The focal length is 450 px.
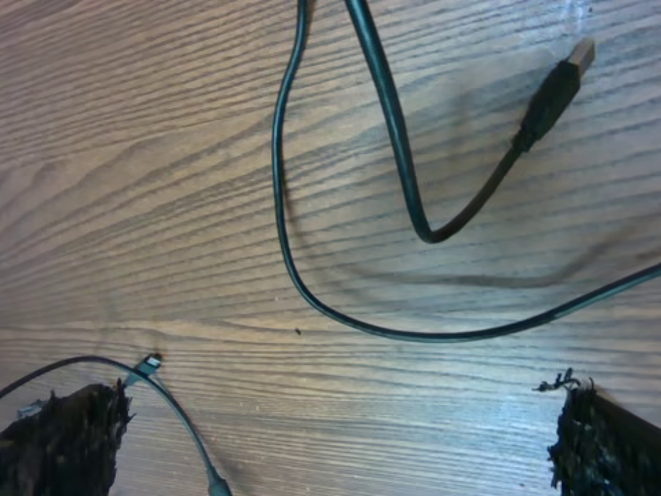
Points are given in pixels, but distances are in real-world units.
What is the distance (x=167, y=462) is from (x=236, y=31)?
0.325m

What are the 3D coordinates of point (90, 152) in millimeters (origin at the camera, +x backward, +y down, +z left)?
(-290, -61, 154)

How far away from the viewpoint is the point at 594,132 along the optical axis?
0.608 ft

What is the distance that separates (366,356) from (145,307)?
0.530 feet

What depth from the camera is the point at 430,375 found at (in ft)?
0.824

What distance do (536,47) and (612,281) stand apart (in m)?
0.110

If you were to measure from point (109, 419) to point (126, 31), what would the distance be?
0.773 feet

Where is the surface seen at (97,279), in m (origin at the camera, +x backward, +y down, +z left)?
(-0.325, 0.022, 0.167)

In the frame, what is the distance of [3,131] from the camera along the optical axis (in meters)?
0.313

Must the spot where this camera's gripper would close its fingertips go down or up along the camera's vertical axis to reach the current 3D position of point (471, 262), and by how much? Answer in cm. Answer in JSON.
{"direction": "up", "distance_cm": 2.7}

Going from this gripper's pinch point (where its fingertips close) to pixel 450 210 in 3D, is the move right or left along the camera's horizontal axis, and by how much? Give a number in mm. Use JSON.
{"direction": "right", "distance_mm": 56}

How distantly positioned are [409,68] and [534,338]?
0.480 feet

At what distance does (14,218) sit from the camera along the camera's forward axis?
1.106ft

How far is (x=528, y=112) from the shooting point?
0.605 ft

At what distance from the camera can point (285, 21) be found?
0.218m

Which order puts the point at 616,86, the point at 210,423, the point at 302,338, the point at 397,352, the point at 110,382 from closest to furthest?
the point at 616,86 → the point at 397,352 → the point at 302,338 → the point at 210,423 → the point at 110,382

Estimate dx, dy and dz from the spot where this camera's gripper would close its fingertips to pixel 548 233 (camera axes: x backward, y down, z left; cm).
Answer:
(-10.9, -4.1, -9.9)

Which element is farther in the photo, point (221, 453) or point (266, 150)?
point (221, 453)

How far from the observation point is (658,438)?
0.069m

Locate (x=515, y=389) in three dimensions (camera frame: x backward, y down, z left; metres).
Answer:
(-0.235, 0.075, -0.099)

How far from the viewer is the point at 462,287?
0.228 metres

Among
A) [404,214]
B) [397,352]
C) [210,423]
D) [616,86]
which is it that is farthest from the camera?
[210,423]

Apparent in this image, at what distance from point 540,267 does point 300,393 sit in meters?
0.166

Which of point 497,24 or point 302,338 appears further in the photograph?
point 302,338

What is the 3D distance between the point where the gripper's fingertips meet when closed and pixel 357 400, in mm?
190

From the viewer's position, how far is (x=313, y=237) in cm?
25.1
